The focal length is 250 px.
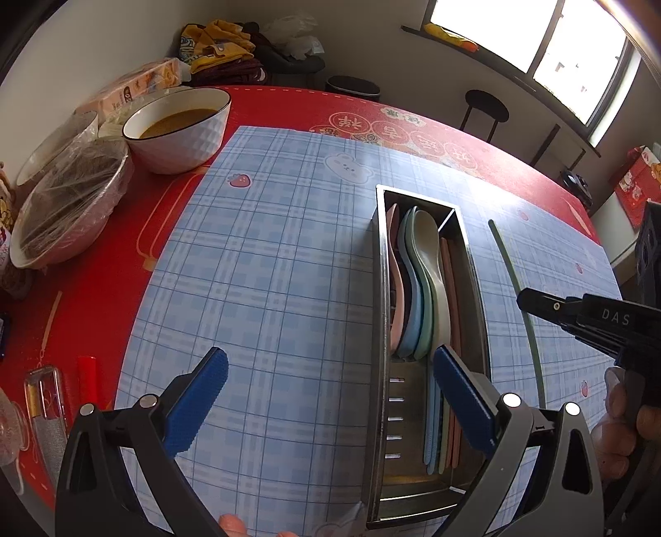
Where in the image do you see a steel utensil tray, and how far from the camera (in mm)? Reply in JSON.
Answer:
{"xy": [381, 314], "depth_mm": 174}

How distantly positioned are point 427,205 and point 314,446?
24.5 cm

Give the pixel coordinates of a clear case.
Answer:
(43, 397)

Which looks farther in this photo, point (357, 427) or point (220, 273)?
point (220, 273)

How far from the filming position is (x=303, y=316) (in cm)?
20.4

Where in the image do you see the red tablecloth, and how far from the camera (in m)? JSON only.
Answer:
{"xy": [289, 108], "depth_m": 0.384}

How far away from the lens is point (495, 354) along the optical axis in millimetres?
211

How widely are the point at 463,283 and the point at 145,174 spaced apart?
1.323ft

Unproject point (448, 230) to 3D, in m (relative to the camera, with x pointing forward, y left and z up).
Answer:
(0.251, -0.129, 0.048)

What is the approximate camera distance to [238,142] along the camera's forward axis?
310 millimetres

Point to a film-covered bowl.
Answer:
(70,203)

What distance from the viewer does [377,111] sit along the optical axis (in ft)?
1.41

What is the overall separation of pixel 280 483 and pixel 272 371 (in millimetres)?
89

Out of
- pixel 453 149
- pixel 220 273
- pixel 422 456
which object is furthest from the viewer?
pixel 453 149

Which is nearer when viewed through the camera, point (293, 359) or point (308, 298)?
point (293, 359)

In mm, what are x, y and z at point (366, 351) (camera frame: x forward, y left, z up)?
(197, -31, -62)

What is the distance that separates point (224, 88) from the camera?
417mm

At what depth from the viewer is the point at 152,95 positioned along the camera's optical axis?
323 mm

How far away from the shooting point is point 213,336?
18.3 centimetres

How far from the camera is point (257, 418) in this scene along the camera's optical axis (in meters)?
0.16

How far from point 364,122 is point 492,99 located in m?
1.01
